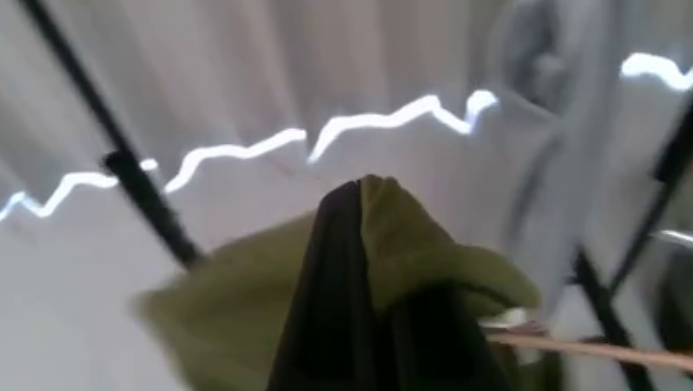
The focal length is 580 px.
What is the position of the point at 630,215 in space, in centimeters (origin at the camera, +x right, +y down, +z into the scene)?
(66.0, 4.9, 137.2)

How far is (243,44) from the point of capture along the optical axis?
53.28 inches

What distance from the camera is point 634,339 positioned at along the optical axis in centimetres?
118.7

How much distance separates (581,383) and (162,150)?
1.154 meters

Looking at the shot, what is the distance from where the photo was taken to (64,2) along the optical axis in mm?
1163

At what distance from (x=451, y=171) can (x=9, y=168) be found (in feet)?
3.813

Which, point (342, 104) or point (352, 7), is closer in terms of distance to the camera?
point (352, 7)

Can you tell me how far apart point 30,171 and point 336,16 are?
3.023ft

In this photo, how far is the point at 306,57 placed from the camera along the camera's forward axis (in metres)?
1.400

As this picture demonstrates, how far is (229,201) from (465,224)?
61.5 cm

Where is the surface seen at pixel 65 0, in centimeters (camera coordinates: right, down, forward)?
(-57.9, -40.1, 116.1)

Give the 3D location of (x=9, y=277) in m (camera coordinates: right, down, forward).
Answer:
(-0.885, 0.215, 1.444)

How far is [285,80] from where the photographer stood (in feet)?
4.690

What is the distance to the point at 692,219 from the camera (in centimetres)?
94.6

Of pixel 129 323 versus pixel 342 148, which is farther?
pixel 342 148

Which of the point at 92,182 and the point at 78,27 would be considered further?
the point at 92,182

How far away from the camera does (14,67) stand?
4.217 feet

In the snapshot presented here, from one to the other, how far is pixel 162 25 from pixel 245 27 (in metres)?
0.185

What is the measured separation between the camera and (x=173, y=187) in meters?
1.571

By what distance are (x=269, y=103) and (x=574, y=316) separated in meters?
0.889

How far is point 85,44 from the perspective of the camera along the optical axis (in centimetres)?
124.0
